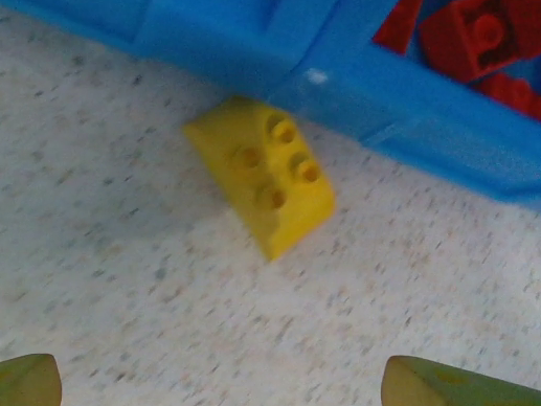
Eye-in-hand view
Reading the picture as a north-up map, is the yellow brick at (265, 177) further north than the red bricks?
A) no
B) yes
A
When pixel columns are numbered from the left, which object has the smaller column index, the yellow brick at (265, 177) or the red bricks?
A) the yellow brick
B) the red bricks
A
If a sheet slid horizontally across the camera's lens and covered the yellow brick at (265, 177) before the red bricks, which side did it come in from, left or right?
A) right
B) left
B
